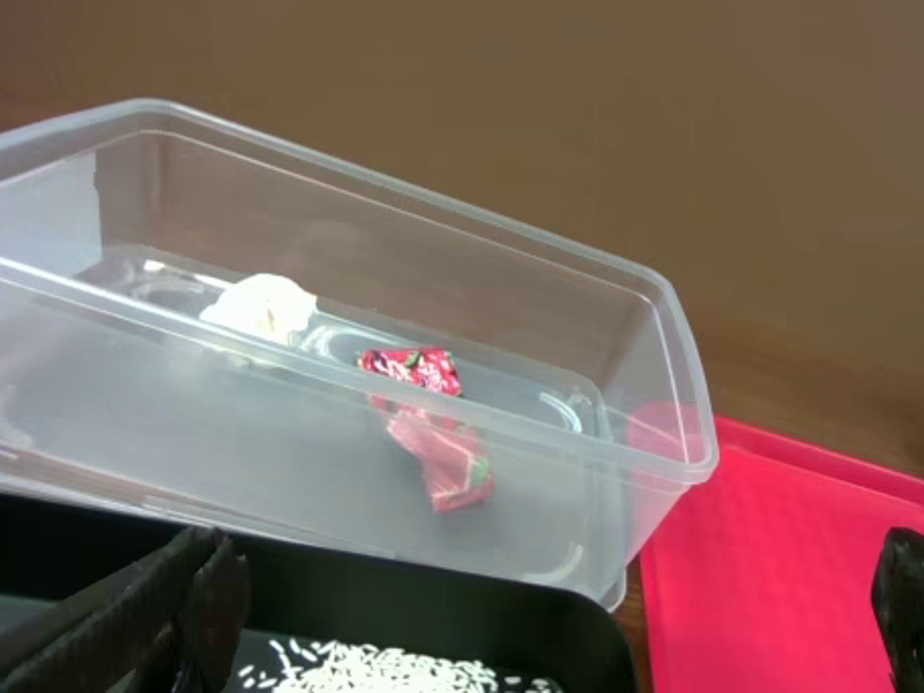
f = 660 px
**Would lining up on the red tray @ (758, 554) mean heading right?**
Yes.

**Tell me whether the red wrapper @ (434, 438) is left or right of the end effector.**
Left.

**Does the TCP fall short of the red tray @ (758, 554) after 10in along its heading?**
No.

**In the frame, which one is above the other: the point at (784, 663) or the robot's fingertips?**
The robot's fingertips.

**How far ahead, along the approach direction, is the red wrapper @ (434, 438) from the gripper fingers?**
~5in.

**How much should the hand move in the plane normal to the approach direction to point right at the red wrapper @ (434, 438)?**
Left by 2in / down by 3in.

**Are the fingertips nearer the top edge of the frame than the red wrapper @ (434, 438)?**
No.

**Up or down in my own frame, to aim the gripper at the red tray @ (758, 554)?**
Down.

